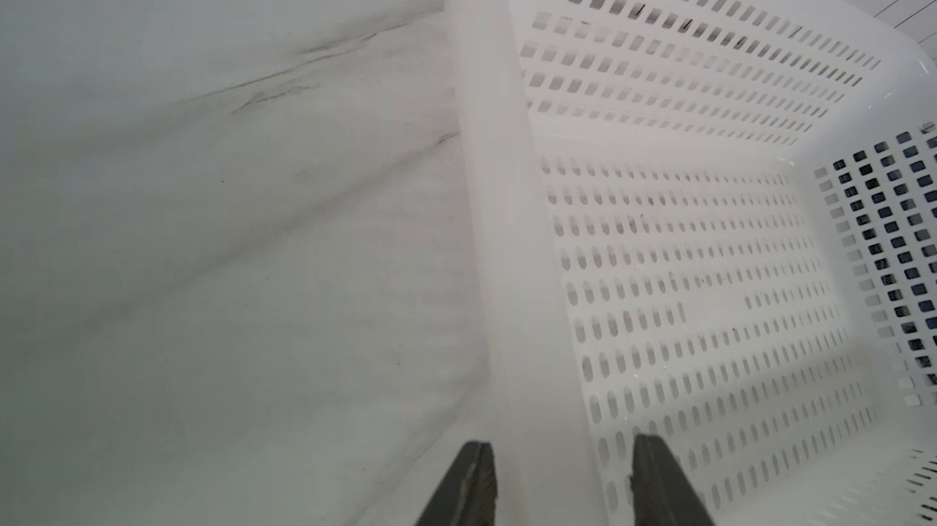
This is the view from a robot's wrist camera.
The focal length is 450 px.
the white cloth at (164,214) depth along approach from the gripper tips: 7.0 cm
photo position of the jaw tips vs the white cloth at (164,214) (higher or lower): lower
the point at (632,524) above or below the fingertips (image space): below
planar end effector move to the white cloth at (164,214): left by 12.5 cm, then up by 1.5 cm
